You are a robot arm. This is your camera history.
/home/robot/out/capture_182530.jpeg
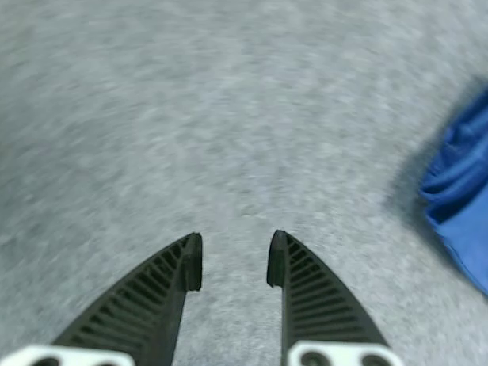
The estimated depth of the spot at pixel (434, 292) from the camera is 27 cm.
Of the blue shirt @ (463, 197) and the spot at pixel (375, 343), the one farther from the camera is the blue shirt @ (463, 197).
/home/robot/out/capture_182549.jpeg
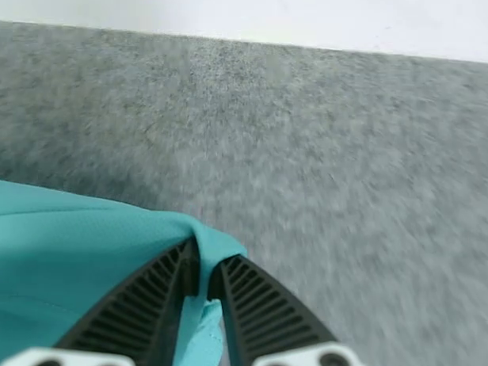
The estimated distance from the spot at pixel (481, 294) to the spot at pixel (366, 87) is 16 cm.
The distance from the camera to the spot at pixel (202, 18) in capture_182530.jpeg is 26 cm.
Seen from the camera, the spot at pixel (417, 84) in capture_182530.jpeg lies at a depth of 25 cm.
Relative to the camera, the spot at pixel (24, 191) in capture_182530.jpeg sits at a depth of 28 cm.
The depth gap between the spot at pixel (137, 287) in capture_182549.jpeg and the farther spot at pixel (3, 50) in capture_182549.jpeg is 19 cm.
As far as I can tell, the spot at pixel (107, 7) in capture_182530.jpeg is 26 cm from the camera.
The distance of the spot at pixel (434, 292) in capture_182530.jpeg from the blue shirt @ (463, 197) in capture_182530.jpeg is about 8 cm.
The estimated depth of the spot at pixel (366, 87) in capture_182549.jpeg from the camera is 28 cm.
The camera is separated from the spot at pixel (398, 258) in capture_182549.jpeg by 23 cm.
